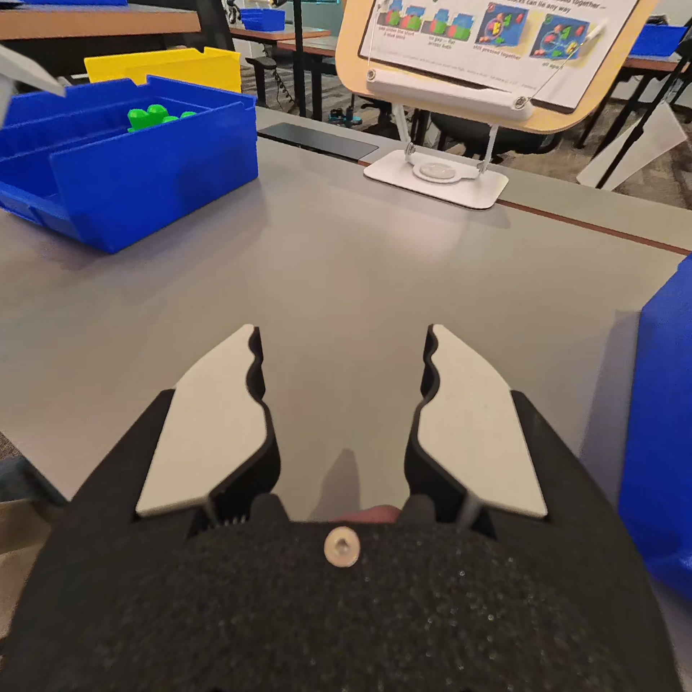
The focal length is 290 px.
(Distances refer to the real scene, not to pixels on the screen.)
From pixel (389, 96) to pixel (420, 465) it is 49.6 centimeters.
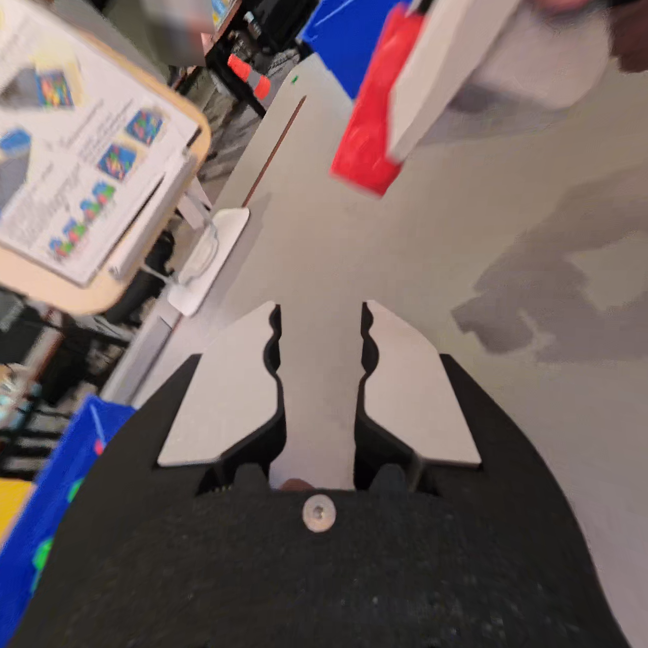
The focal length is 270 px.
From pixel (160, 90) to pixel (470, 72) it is 48.0 centimeters.
